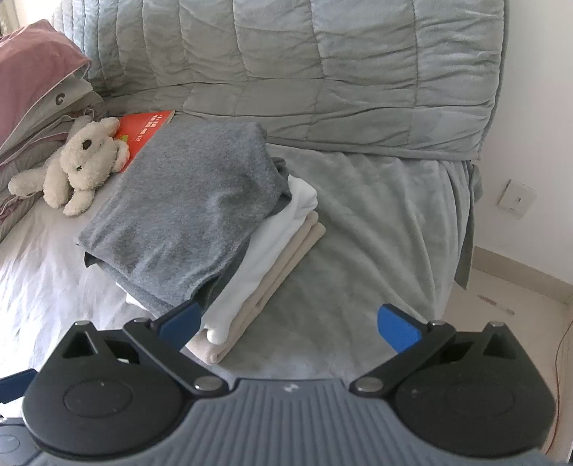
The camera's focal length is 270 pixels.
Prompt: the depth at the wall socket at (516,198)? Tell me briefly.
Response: It's 52.1 cm away.

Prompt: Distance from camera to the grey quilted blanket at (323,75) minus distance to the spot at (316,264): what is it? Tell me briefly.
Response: It's 7.8 cm deeper.

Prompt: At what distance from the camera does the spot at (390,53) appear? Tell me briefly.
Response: The depth is 28.7 cm.

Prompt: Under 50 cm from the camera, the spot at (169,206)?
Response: Yes.

